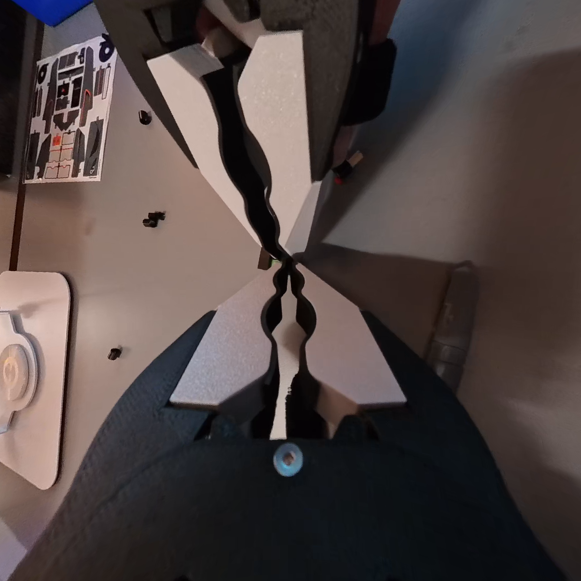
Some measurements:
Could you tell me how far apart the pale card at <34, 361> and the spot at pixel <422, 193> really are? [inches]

Approximately 15.4 in

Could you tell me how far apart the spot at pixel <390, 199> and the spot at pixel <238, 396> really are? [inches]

Approximately 5.1 in

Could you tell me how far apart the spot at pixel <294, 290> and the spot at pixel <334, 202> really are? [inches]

Approximately 2.5 in

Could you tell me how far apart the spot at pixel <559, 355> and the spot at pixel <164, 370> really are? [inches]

Approximately 6.3 in

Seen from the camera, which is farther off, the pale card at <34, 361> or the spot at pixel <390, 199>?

The pale card at <34, 361>

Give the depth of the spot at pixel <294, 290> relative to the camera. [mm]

Approximately 129 mm

